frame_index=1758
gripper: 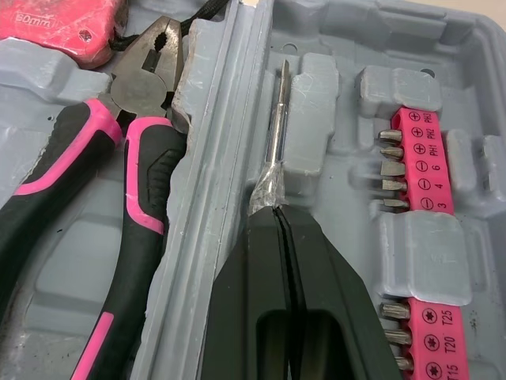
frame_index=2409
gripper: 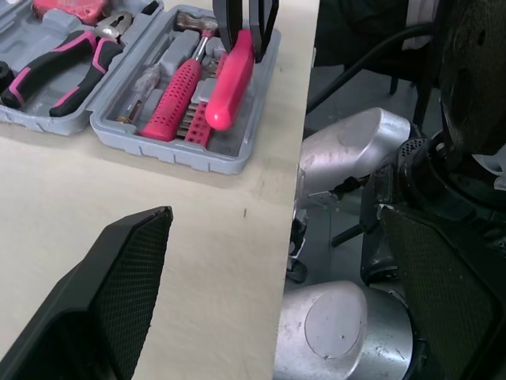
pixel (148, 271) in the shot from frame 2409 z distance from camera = 82 mm
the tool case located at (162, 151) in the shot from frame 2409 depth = 217 mm
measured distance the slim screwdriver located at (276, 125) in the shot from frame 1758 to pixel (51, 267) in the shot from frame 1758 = 97 mm
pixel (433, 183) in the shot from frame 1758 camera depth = 116 mm
